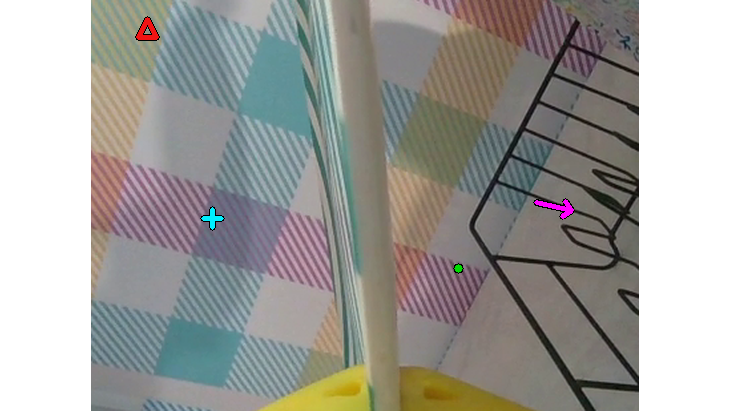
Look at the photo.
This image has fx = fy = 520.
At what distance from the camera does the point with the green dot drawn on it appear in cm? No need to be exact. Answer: 66 cm
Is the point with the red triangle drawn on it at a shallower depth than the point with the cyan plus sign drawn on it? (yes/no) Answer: yes
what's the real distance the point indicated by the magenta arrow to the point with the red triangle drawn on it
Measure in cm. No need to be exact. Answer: 46 cm
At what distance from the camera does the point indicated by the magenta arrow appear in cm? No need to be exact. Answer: 52 cm
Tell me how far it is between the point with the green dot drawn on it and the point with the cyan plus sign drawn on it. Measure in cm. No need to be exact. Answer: 30 cm
